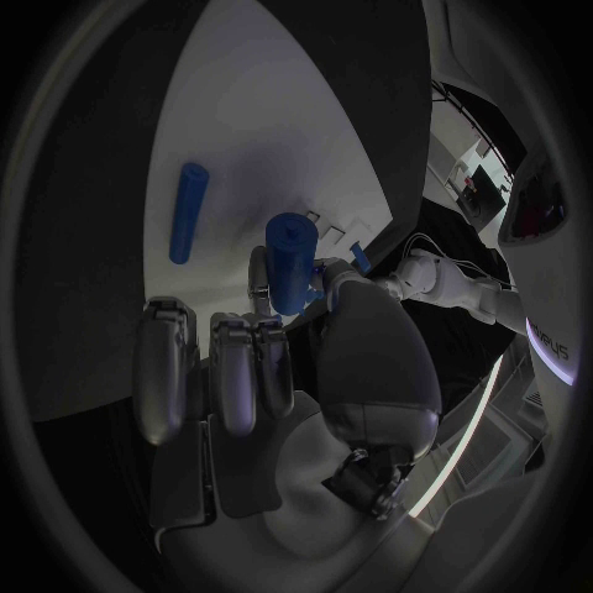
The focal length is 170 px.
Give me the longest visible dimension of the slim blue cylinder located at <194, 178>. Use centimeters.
Approximately 4.8 cm
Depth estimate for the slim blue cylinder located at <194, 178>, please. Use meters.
Approximately 0.061 m
